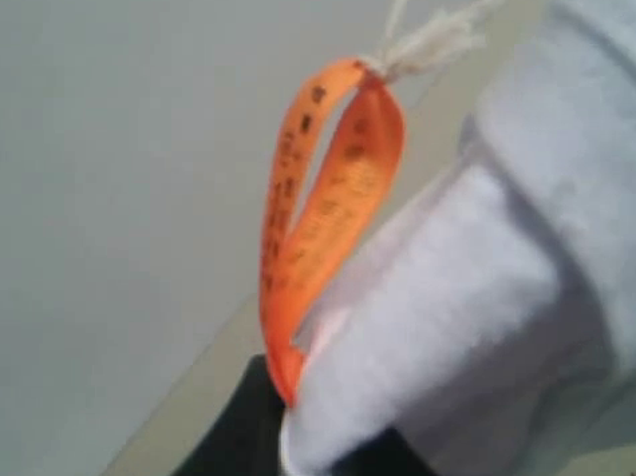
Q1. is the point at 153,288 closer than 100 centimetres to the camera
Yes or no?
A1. Yes

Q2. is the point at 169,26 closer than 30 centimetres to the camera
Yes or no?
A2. No

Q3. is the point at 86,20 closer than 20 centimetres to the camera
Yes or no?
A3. No

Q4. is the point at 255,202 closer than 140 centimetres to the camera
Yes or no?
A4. Yes

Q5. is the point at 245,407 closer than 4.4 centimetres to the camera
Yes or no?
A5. No

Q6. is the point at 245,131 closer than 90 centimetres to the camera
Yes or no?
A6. Yes

